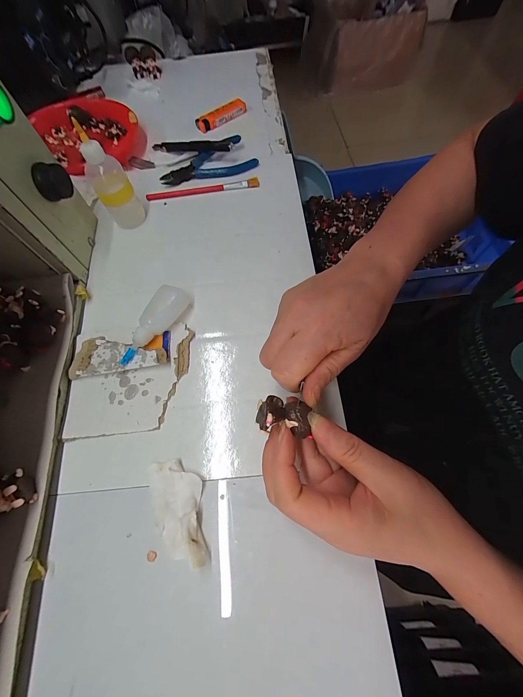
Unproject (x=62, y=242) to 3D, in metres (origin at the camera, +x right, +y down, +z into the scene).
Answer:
(-0.201, -0.107, 0.287)

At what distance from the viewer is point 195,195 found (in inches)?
14.21

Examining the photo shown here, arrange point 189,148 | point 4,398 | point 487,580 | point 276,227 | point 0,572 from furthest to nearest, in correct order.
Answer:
point 189,148, point 276,227, point 4,398, point 0,572, point 487,580

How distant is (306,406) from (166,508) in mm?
145

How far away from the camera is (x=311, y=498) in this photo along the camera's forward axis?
16.8 centimetres

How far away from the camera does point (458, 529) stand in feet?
0.551

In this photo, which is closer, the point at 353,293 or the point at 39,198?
the point at 353,293

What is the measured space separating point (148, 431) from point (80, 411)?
0.066m

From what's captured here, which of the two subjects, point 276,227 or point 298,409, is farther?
point 276,227

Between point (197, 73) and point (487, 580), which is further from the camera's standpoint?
point (197, 73)

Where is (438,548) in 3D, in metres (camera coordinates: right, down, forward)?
(0.104, 0.117, 0.165)

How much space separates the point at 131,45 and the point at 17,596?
72.4cm

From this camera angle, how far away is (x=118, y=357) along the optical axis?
272mm

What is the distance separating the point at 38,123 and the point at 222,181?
0.300 meters

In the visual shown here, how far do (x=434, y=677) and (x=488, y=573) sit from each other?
557 millimetres

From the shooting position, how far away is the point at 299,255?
32.6 centimetres

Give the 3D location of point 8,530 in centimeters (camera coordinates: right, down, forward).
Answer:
(-19.5, 14.0, 21.8)

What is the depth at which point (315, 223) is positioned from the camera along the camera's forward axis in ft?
2.467

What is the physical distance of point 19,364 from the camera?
10.24 inches

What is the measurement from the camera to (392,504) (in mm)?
167

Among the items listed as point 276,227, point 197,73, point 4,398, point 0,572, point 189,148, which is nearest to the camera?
point 0,572

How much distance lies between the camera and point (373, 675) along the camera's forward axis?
1.279 feet

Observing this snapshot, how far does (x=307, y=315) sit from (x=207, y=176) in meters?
0.281
